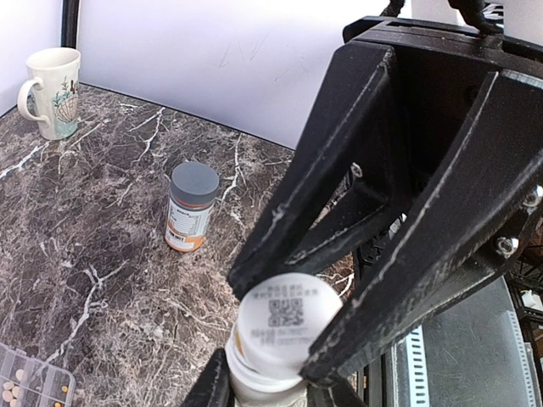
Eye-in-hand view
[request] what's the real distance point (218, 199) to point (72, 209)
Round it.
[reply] The distance is about 22 cm.
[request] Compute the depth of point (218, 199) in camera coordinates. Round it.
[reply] Maybe 44 cm.
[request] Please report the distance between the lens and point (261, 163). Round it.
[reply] Depth: 53 cm.
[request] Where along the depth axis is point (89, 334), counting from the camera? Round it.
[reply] I'd estimate 25 cm.
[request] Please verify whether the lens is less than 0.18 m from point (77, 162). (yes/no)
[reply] no
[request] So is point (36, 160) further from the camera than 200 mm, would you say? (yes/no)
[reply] yes
